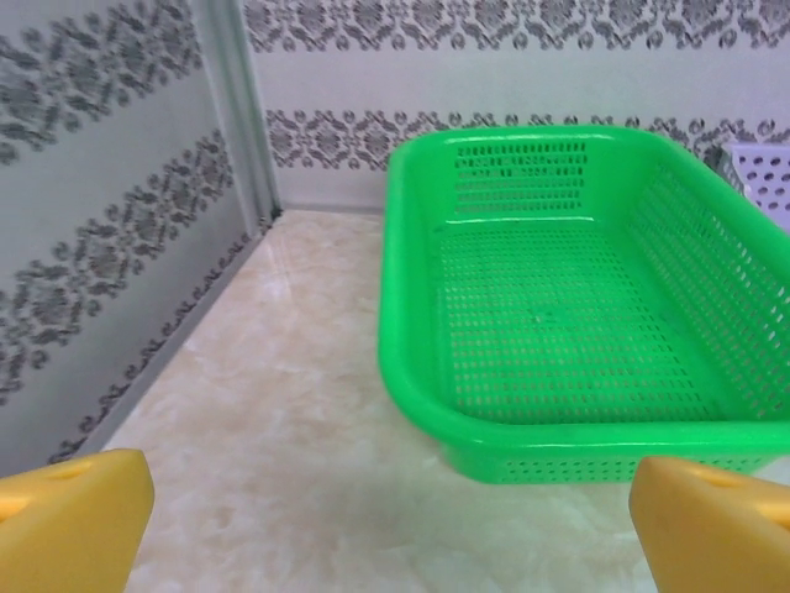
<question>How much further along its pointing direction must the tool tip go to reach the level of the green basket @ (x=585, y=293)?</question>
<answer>About 12.6 in, forward only.</answer>
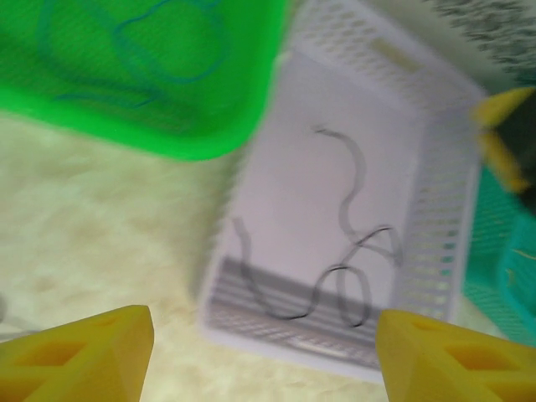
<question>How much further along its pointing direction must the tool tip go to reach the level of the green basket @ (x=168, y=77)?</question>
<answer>About 10.6 in, forward only.</answer>
